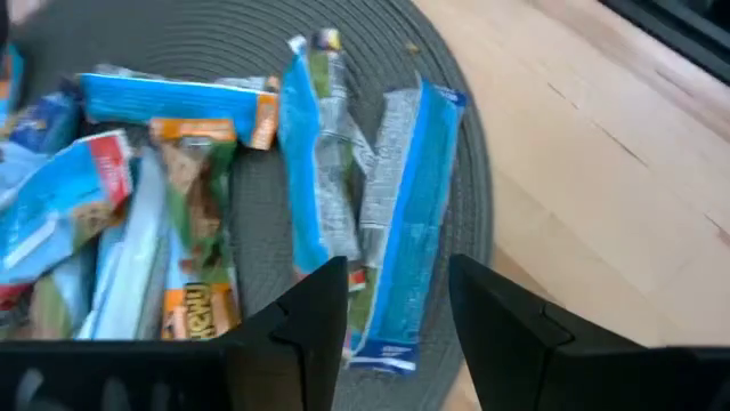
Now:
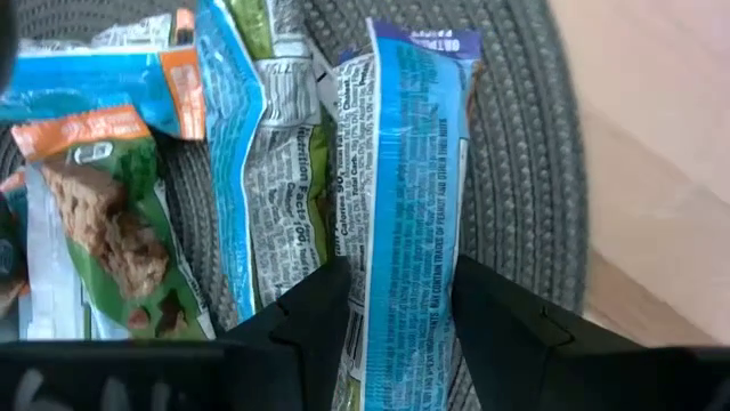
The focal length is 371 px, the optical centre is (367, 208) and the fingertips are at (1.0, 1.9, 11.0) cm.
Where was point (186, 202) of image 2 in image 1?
[240, 189]
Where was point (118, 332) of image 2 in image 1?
[183, 255]
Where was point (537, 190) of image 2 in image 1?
[465, 204]
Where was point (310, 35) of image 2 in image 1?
[350, 91]
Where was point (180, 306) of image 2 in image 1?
[220, 253]
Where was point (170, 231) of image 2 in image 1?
[225, 205]
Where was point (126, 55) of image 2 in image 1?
[235, 90]
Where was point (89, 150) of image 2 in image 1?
[195, 139]
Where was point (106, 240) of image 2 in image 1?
[193, 193]
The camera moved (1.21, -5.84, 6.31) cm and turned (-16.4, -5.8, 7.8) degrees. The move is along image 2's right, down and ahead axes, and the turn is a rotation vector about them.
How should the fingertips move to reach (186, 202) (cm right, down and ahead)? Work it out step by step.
Same point in image 1: (240, 189)
Lens distortion: small
Corrected for the turn = (240, 189) rotated by (16.4, 5.8, -7.8) degrees = (267, 96)
Disparity in y = 96 - 202 = -106 px
Pixels from centre = 96 - 208 = -112 px
Depth = (focal length · move down - pixels from centre · move ahead) / disparity = (371 · (-5.84) - (-112) · 6.31) / (-106) = (-2166.64 - (-706.72)) / (-106) = -1459.92 / (-106) = 13.8 cm
Right of the camera = (x - centre x) · depth / focal length = (186 - 367) · 13.8 / 371 = -6.7 cm
Down from the camera = (y - centre y) · depth / focal length = (202 - 208) · 13.8 / 371 = -0.2 cm
From the fingertips = (right, down, depth) - fingertips = (-6.7, -0.2, 13.8) - (1.0, 1.9, 11.0) = (-7.7, -2.1, 2.8) cm
Is that point where the fingertips would close? no
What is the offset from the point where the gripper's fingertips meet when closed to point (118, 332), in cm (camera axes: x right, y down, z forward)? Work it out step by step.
Same point in image 1: (183, 255)
Lens distortion: small
Corrected for the turn = (183, 255) rotated by (16.4, 5.8, -7.8) degrees = (229, 170)
Disparity in y = 170 - 332 = -162 px
Pixels from centre = 170 - 208 = -38 px
Depth = (focal length · move down - pixels from centre · move ahead) / disparity = (371 · (-5.84) - (-38) · 6.31) / (-162) = (-2166.64 - (-239.78)) / (-162) = -1926.86 / (-162) = 11.9 cm
Right of the camera = (x - centre x) · depth / focal length = (118 - 367) · 11.9 / 371 = -8.0 cm
Down from the camera = (y - centre y) · depth / focal length = (332 - 208) · 11.9 / 371 = 4.0 cm
From the fingertips = (right, down, depth) - fingertips = (-8.0, 4.0, 11.9) - (1.0, 1.9, 11.0) = (-9.0, 2.1, 0.9) cm
Is that point where the fingertips would close? no
